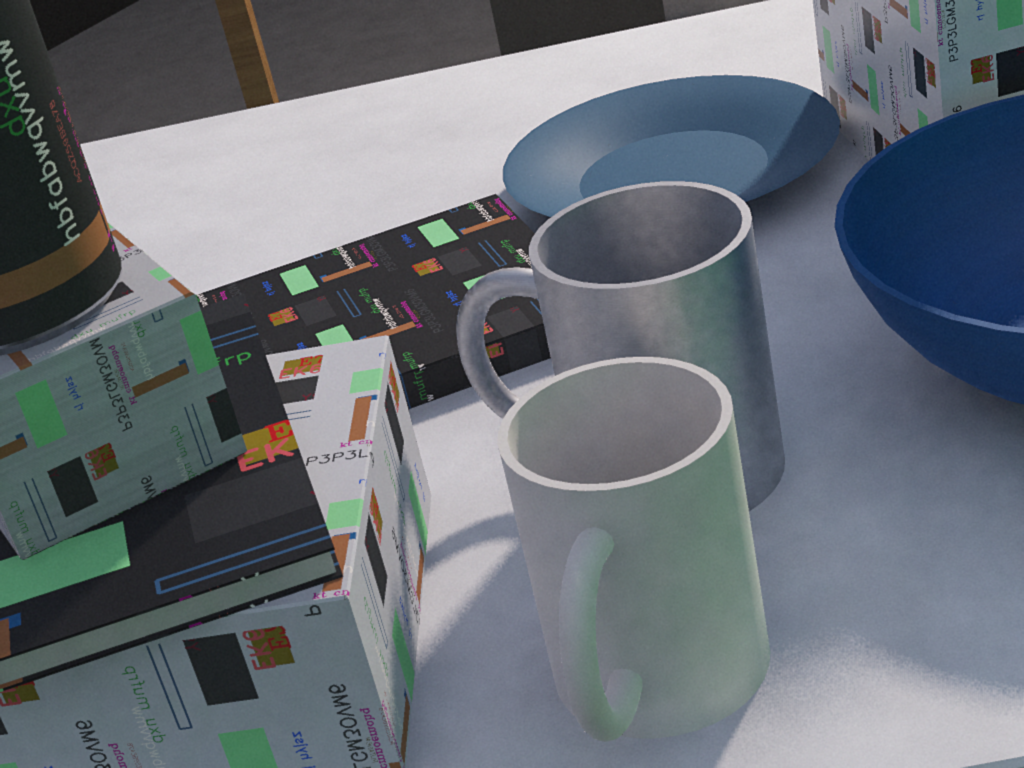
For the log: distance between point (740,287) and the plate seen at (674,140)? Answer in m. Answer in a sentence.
That's roughly 0.318 m.
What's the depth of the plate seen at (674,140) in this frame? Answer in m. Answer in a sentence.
It's roughly 0.871 m from the lens.
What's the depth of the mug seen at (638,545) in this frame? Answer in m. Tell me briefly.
Depth: 0.480 m.
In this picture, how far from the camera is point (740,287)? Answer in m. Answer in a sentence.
I'd say 0.566 m.
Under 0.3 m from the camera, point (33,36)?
No
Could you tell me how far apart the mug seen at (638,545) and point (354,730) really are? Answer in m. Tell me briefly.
Best guess: 0.105 m.
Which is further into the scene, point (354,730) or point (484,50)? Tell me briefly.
Probably point (484,50).
